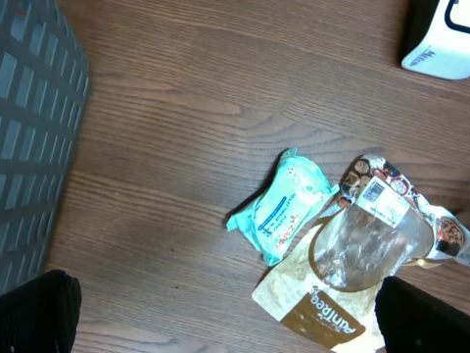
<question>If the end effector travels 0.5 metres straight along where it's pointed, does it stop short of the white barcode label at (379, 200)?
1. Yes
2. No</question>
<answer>2</answer>
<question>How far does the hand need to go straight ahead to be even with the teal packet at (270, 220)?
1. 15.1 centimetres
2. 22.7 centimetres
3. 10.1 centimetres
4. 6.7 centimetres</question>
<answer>2</answer>
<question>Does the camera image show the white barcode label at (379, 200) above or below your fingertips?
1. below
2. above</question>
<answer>2</answer>
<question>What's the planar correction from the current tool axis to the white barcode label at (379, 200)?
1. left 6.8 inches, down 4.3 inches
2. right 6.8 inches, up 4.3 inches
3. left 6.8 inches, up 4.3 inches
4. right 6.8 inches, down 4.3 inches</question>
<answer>4</answer>
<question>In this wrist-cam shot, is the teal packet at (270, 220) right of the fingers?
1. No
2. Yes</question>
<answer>2</answer>
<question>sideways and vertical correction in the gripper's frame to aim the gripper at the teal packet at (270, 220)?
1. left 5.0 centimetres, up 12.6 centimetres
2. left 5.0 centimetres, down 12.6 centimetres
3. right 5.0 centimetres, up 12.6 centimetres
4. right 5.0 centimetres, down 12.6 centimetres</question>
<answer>4</answer>
